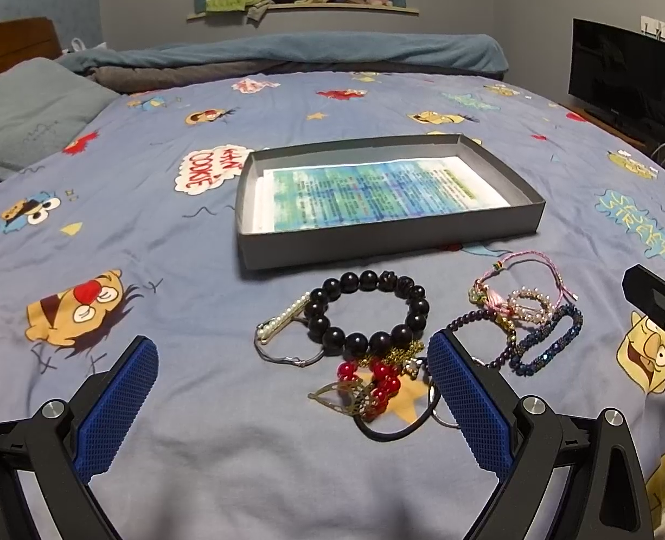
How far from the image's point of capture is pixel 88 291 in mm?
232

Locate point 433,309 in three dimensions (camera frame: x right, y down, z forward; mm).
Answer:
(74, 29, 235)

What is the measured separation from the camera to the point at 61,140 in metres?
0.531

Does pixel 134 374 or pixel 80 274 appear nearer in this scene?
pixel 134 374

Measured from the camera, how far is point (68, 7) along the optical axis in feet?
3.215

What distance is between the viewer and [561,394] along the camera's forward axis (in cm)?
17.0

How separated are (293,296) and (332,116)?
47.9 cm

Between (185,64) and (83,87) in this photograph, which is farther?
(185,64)

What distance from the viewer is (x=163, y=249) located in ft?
0.956

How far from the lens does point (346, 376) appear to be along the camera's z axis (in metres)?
0.185

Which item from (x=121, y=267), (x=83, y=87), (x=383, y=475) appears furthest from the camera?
(x=83, y=87)

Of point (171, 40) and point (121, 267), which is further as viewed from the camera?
point (171, 40)

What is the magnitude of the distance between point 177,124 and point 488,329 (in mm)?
679

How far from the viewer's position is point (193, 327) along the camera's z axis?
8.55 inches

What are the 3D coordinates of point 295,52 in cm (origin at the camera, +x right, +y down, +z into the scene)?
(-11.4, -77.6, 100.7)

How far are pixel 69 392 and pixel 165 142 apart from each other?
1.622 ft

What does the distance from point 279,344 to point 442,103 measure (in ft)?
2.413

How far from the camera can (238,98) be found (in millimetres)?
747

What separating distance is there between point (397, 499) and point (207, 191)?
36.4cm

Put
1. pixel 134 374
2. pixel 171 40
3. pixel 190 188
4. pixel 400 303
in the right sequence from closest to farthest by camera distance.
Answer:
pixel 134 374 < pixel 400 303 < pixel 190 188 < pixel 171 40

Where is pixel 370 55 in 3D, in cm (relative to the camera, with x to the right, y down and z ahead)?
(16.0, -77.8, 104.0)

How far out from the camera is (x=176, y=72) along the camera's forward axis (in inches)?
36.66

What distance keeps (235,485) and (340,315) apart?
0.442ft
